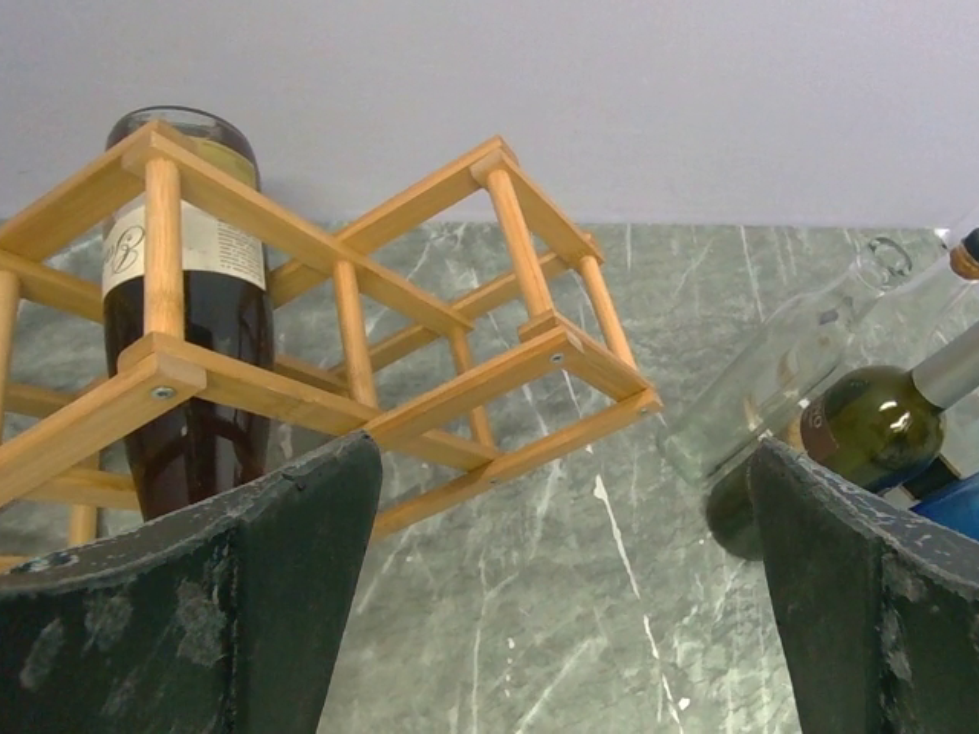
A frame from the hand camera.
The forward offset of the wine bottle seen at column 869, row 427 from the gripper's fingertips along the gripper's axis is 14.1 centimetres.
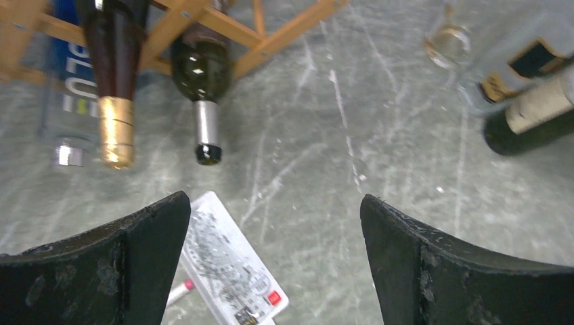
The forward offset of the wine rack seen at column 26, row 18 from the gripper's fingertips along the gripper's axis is 18.6 centimetres.
